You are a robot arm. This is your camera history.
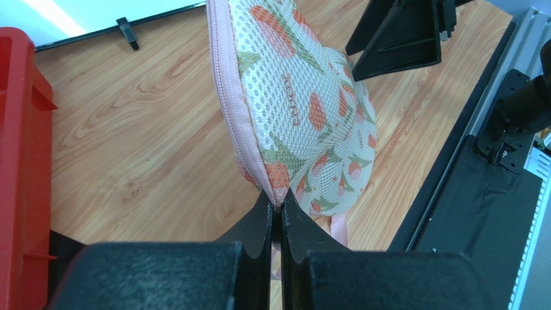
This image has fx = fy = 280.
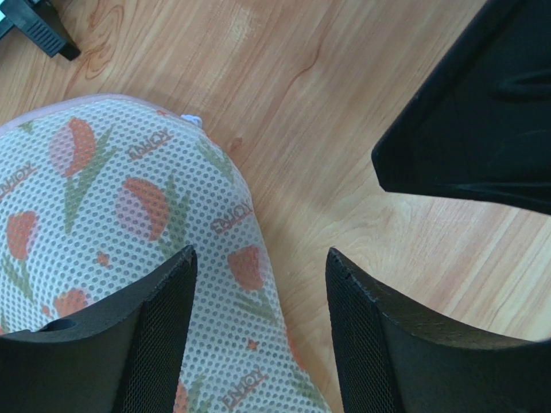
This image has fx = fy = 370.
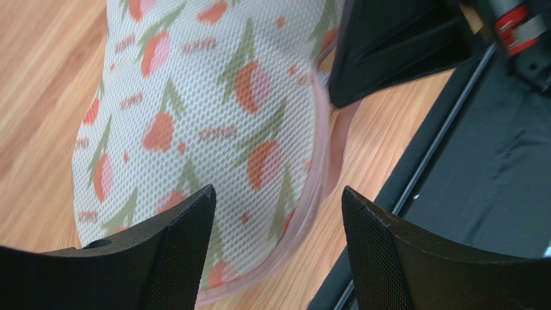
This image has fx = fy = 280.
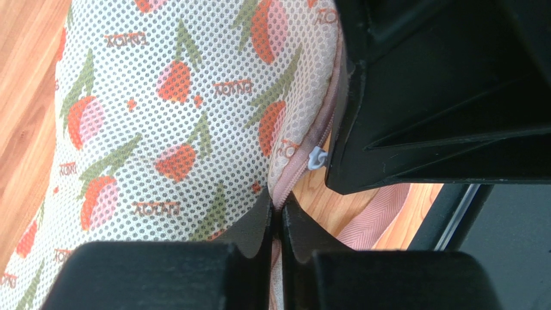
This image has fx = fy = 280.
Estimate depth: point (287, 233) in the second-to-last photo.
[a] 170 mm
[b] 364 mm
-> [a] 170 mm
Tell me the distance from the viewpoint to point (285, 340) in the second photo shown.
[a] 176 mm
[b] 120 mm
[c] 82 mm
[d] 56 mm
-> [a] 176 mm
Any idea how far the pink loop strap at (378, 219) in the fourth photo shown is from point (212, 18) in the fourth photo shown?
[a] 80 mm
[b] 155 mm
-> [b] 155 mm
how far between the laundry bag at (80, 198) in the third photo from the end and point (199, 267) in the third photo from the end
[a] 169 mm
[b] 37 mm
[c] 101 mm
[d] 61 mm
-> [d] 61 mm
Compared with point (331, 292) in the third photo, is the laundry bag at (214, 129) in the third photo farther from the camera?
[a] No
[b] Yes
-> [a] No
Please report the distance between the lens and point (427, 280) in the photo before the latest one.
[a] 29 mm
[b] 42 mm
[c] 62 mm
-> [c] 62 mm
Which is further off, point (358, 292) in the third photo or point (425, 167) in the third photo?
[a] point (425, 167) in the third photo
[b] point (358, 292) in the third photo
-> [a] point (425, 167) in the third photo
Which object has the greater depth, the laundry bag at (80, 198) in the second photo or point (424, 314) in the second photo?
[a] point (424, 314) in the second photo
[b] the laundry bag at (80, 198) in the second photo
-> [b] the laundry bag at (80, 198) in the second photo
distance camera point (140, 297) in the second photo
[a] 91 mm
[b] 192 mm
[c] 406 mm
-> [a] 91 mm
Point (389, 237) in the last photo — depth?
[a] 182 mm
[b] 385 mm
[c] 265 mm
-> [a] 182 mm
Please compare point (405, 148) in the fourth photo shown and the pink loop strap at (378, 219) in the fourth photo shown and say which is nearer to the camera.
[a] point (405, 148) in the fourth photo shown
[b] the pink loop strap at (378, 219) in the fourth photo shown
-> [a] point (405, 148) in the fourth photo shown
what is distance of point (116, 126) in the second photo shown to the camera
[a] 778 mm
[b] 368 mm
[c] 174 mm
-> [c] 174 mm
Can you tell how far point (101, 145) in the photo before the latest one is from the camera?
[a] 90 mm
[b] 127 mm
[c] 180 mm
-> [c] 180 mm
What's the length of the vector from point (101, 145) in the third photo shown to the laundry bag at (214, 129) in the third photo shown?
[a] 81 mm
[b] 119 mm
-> [a] 81 mm
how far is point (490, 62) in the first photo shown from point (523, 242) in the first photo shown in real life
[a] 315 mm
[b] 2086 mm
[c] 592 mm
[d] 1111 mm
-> [a] 315 mm
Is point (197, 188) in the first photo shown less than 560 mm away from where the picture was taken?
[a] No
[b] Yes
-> [b] Yes
